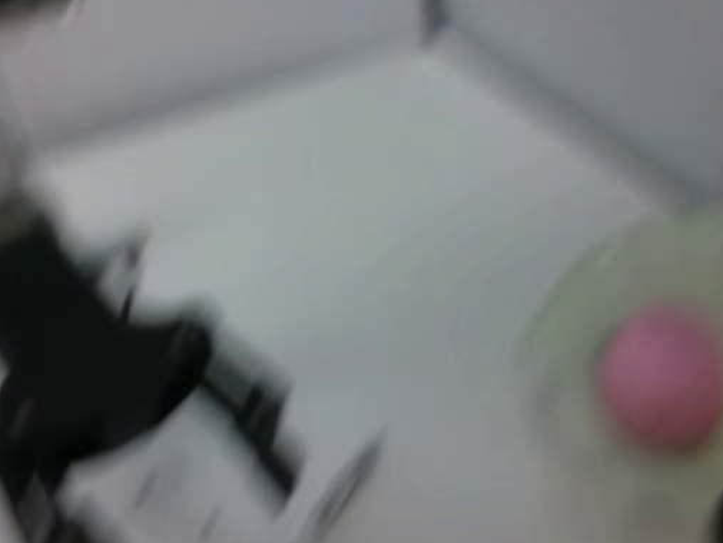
**Question:** is the camera less than 40 inches away from the ruler at [186, 505]
**Answer:** Yes.

**Question:** Guess how far pixel [120, 228] is from the lens. In inches, please. Tell me briefly.
**Answer:** 25.8 inches from the camera.

**Question:** Which lies at a shorter distance from the camera: pixel [620, 159] or pixel [561, 267]? Answer in a sentence.
**Answer:** It's pixel [561, 267].

**Question:** So how far away from us is pixel [589, 437] in this picture? In inches, please. Answer in a sentence.
**Answer:** I'd estimate 17.7 inches.

**Question:** Which is farther out, pixel [491, 27] or pixel [22, 423]? Answer in a sentence.
**Answer:** Pixel [491, 27] is farther.

**Question:** What's the range from the camera to pixel [632, 519]? In inches, please. Tell me briefly.
**Answer:** About 16.1 inches.

